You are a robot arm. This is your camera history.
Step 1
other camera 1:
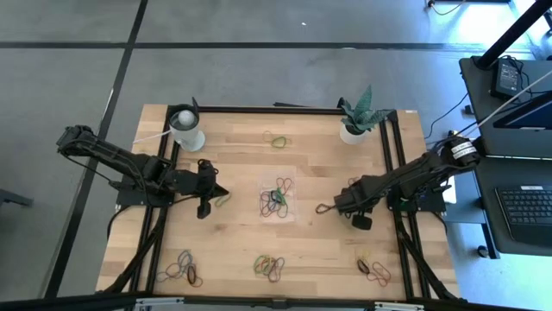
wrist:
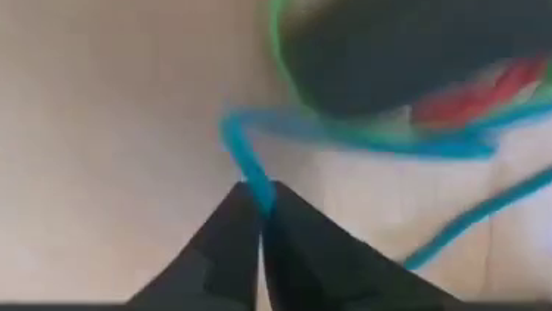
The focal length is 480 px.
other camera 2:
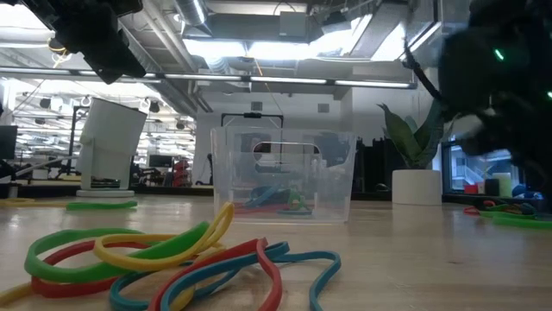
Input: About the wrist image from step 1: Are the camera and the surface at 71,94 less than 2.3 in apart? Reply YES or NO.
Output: NO
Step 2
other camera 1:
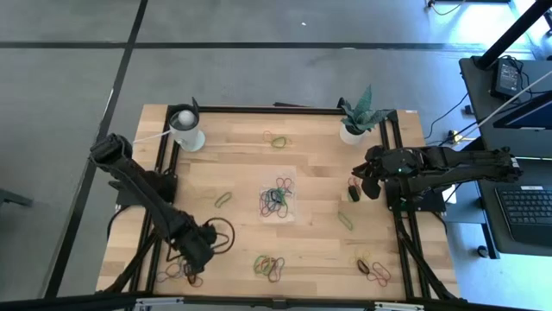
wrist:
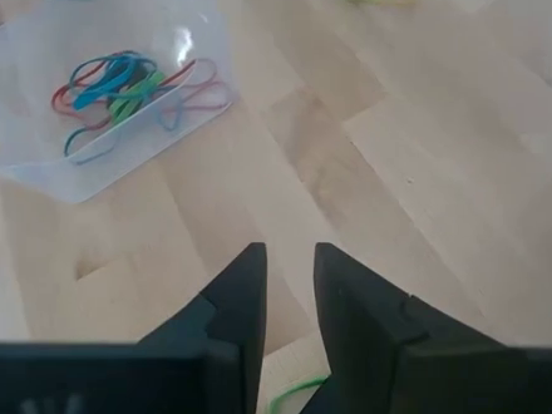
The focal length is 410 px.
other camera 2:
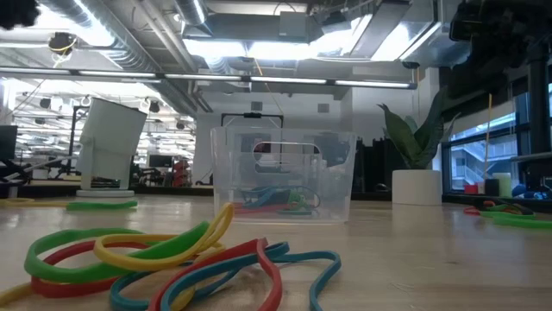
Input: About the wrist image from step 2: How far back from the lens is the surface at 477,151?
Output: That's 11.5 in.
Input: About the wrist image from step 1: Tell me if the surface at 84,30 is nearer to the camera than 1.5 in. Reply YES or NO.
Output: NO
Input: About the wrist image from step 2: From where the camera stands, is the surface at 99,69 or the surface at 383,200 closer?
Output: The surface at 383,200 is closer to the camera.
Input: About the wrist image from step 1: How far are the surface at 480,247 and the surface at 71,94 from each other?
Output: That's roughly 4.7 in.
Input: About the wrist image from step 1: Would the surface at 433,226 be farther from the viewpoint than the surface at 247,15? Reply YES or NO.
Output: YES
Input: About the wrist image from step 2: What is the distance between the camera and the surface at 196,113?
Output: Somewhere near 13.4 in.
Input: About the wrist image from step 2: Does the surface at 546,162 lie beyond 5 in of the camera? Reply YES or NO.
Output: YES
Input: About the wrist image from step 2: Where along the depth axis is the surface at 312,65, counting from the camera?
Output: Roughly 13.5 in from the viewpoint.
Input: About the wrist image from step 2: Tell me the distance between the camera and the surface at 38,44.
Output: Close to 16.3 in.
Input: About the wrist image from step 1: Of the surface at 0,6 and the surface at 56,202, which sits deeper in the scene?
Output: The surface at 56,202 lies farther out.
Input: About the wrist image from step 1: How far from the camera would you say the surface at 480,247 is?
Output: 5.8 in from the camera.
